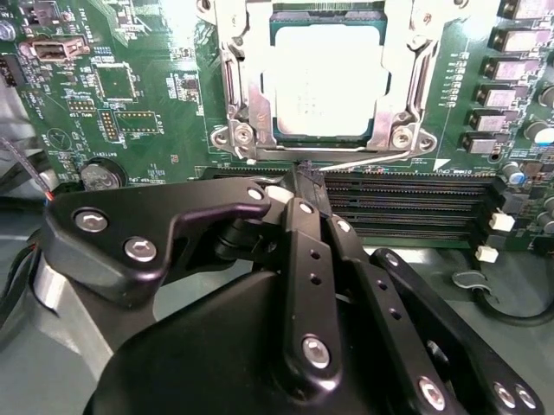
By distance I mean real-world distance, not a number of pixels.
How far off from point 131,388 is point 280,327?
0.095ft

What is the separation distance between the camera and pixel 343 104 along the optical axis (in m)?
0.139

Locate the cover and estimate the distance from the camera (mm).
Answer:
(249, 96), 142 mm

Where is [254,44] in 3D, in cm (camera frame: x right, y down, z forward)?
(-0.8, -6.2, 13.0)

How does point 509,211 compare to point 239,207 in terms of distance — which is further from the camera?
point 509,211

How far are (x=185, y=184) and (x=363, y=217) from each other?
4.22 inches

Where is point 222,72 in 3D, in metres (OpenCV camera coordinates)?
(-0.023, -0.056, 0.144)

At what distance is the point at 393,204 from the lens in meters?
0.171

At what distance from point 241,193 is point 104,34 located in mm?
95

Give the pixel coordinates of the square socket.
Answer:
(329, 11)

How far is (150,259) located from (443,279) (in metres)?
0.157

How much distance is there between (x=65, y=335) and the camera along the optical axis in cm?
7.3

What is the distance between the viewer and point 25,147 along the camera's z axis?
195 mm

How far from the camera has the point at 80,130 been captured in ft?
0.550

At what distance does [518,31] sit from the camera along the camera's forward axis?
118mm

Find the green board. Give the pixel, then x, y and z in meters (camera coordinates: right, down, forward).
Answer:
[131, 96], at (-0.066, -0.050, 0.155)

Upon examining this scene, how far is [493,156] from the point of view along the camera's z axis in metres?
0.154

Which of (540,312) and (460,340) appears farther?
(540,312)

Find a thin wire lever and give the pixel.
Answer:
(368,159)

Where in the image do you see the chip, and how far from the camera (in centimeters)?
[328,82], 13.4 centimeters

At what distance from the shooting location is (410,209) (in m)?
0.174

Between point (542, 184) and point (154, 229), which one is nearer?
point (154, 229)
